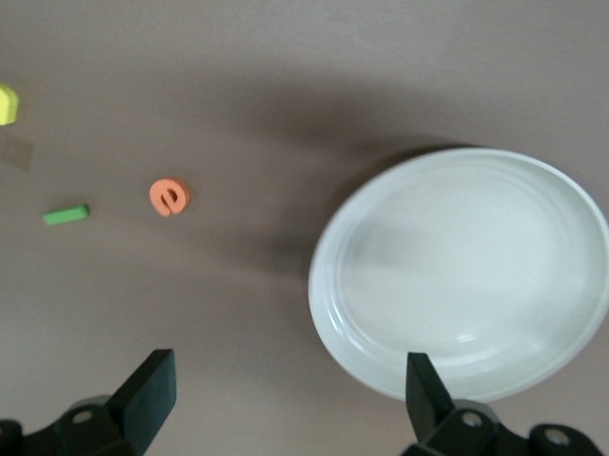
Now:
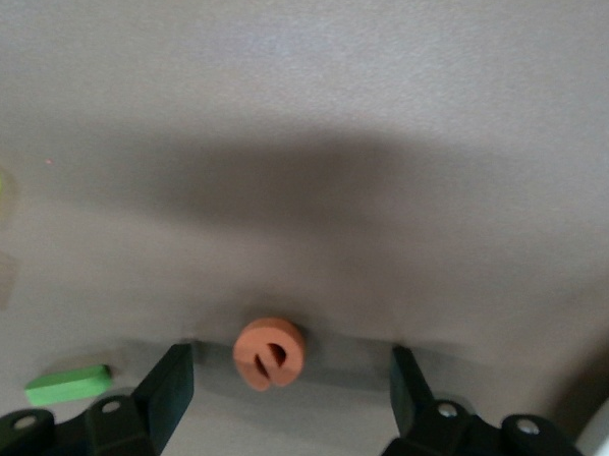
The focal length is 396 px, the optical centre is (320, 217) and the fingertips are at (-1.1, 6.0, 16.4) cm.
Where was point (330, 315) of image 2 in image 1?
[201, 177]
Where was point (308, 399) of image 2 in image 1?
[192, 225]
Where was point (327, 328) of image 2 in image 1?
[201, 185]
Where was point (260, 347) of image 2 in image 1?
[164, 190]
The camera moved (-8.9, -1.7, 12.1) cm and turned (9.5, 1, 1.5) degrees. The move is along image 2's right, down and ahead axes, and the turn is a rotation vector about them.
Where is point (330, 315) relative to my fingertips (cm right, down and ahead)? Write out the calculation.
In image 1: (201, 177)
Lens distortion: small
Without the rotation = (201, 177) rotated by (-9.5, -1, -1.5) degrees = (194, 246)
Shift in x = 194 - 330 = -136 px
Pixels from centre = 194 - 320 = -126 px
Depth = (focal length * move right - pixels from centre * move ahead) / shift = (396 * (-8.9) - (-126) * 12.1) / (-136) = (-3524.4 - (-1524.6)) / (-136) = -1999.8 / (-136) = 14.7 cm
Right of the camera = (x - centre x) * depth / focal length = (330 - 320) * 14.7 / 396 = 0.4 cm
Down from the camera = (y - centre y) * depth / focal length = (315 - 217) * 14.7 / 396 = 3.6 cm
From the fingertips = (right, down, depth) - fingertips = (0.4, 3.6, 14.7) - (-1.1, 6.0, 16.4) = (1.5, -2.4, -1.7) cm
If I closed now, would that point be between the fingertips? no
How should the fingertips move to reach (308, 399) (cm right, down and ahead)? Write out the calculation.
In image 1: (192, 225)
Lens distortion: small
Without the rotation = (192, 225) rotated by (-9.5, -1, -1.5) degrees = (183, 295)
Shift in x = 183 - 308 = -125 px
Pixels from centre = 183 - 320 = -137 px
Depth = (focal length * move right - pixels from centre * move ahead) / shift = (396 * (-8.9) - (-137) * 12.1) / (-125) = (-3524.4 - (-1657.7)) / (-125) = -1866.7 / (-125) = 14.9 cm
Right of the camera = (x - centre x) * depth / focal length = (308 - 320) * 14.9 / 396 = -0.5 cm
Down from the camera = (y - centre y) * depth / focal length = (399 - 217) * 14.9 / 396 = 6.8 cm
From the fingertips = (right, down, depth) - fingertips = (-0.5, 6.8, 14.9) - (-1.1, 6.0, 16.4) = (0.6, 0.8, -1.5) cm
If I closed now, would that point be between the fingertips? yes
